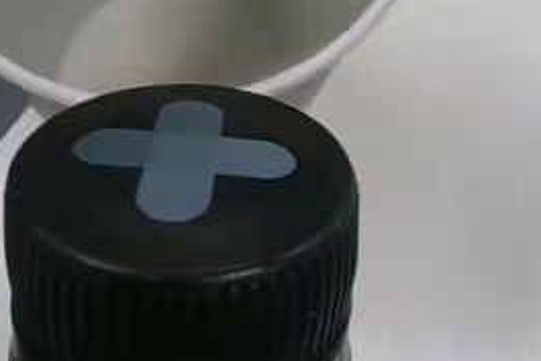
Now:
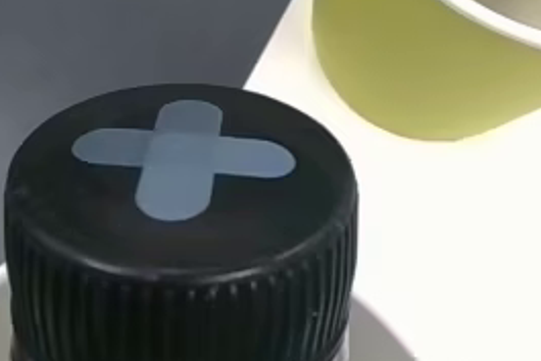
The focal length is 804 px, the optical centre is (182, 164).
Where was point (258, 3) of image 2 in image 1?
out of view
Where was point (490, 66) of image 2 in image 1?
out of view
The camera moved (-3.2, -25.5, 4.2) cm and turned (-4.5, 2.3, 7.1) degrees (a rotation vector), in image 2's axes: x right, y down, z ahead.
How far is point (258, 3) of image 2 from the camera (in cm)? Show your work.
Match in image 1: out of view, so can't triangulate
Estimated depth ≈ 133.1 cm
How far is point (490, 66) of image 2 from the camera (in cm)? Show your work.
Match in image 1: out of view, so can't triangulate
Estimated depth ≈ 32.8 cm
